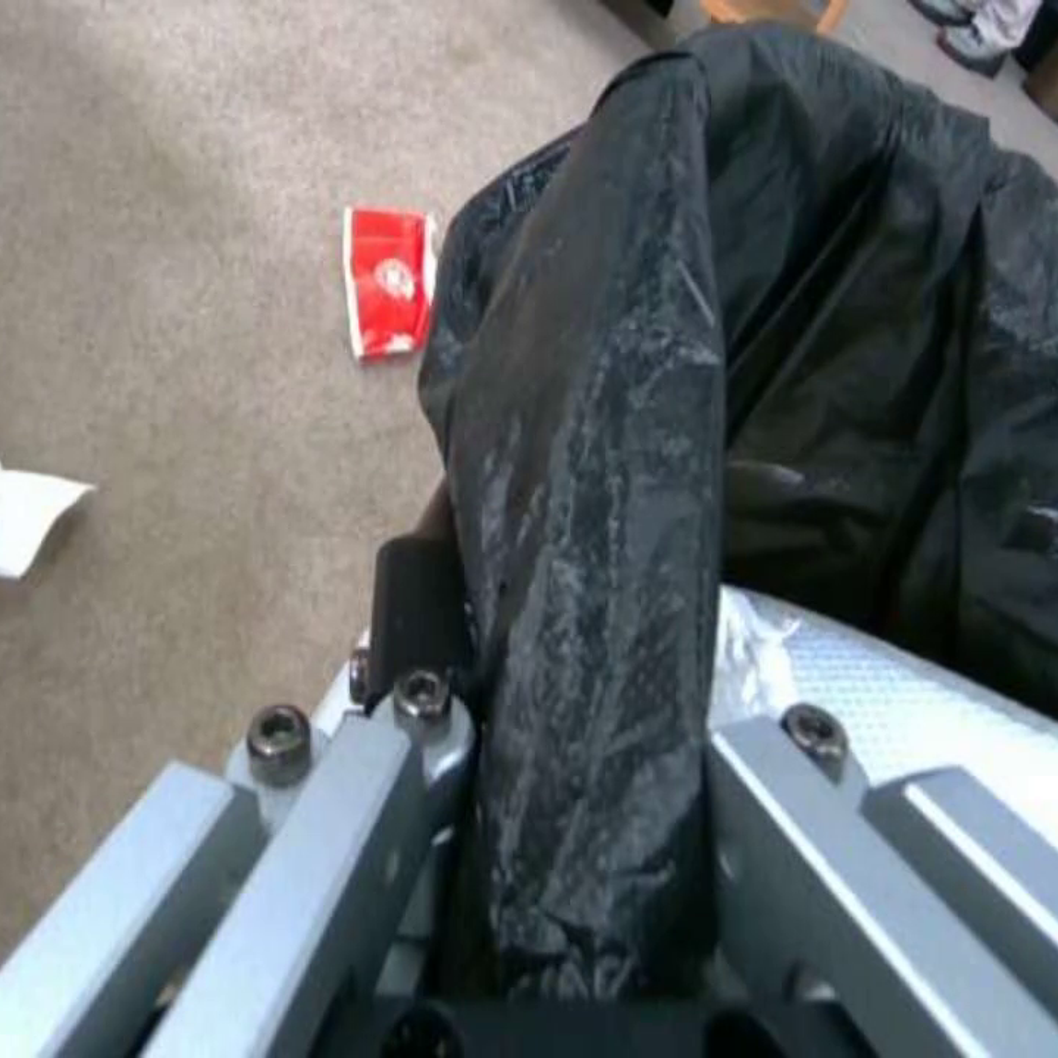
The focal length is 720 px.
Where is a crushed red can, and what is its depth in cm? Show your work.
Location: (387, 247)
Edge pixels: (389, 210), (389, 356)
Size in pixels = 356 − 210 = 146 px
True size ≈ 14.7 cm
Depth = focal length × true size ÷ size in pixels = 720 × 14.7 ÷ 146 = 72.5 cm
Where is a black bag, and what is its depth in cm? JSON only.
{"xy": [789, 340], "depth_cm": 17.7}
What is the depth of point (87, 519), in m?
0.529
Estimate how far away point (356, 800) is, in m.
0.081
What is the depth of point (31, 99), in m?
0.704
